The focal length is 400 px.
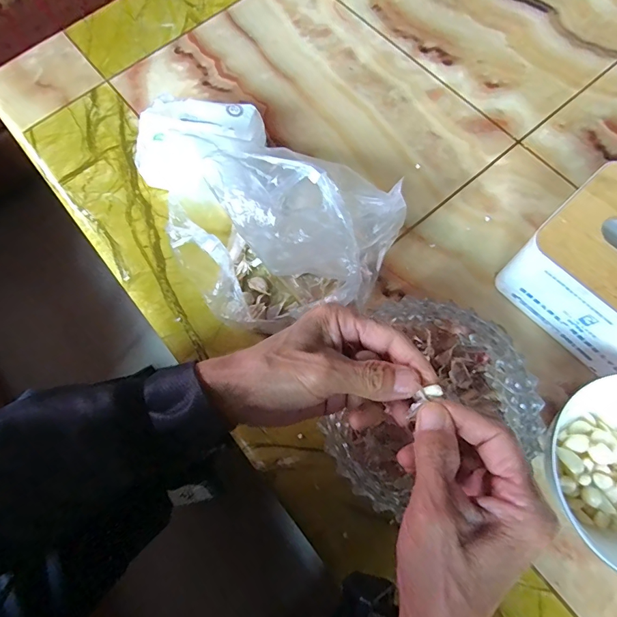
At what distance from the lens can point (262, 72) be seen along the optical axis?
50.8 centimetres

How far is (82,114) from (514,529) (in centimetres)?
60.6

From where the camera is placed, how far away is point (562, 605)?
33.2 centimetres

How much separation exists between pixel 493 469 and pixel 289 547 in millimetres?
657

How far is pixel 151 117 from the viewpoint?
0.407 m

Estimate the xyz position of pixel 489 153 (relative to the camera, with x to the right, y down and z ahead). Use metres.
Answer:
(0.207, -0.179, 0.460)

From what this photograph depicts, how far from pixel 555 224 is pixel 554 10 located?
398mm

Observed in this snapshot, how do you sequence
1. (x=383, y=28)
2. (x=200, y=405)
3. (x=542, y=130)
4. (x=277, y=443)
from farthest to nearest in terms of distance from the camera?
(x=383, y=28) > (x=542, y=130) > (x=277, y=443) > (x=200, y=405)

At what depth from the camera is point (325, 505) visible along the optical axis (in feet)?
1.185

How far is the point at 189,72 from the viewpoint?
1.692 ft

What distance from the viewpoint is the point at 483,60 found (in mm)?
503

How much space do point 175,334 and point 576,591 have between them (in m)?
0.416

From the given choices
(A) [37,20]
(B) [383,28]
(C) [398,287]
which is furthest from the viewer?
(A) [37,20]

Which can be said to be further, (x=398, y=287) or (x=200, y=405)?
(x=398, y=287)

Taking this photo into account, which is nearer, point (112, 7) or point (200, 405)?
point (200, 405)

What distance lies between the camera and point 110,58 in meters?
0.530

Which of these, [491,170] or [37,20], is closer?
[491,170]

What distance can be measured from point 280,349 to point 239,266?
0.627 feet

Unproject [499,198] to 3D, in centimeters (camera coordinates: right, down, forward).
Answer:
(21.1, -12.2, 44.2)

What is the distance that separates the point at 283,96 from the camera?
0.496 metres

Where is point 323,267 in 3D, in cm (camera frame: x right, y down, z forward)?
(1.3, -3.6, 34.6)

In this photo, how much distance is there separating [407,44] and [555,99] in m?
0.195

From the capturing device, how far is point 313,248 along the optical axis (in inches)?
12.22
